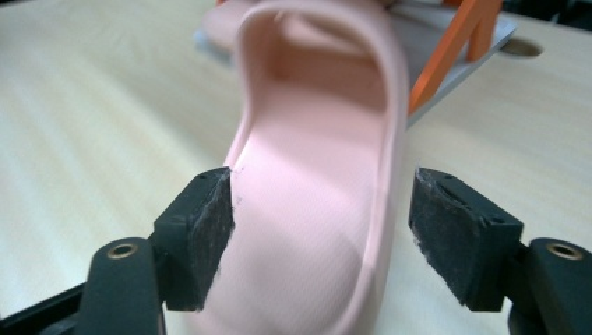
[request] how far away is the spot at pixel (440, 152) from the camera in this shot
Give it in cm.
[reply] roughly 20.5 cm
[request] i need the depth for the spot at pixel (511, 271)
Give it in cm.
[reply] roughly 6.5 cm
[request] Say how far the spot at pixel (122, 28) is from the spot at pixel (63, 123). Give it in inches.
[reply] roughly 7.1 in
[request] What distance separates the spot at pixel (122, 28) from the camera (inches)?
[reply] roughly 14.0 in
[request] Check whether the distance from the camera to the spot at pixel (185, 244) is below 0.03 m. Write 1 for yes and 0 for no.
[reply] 0
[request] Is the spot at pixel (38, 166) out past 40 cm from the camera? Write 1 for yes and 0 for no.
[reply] 0
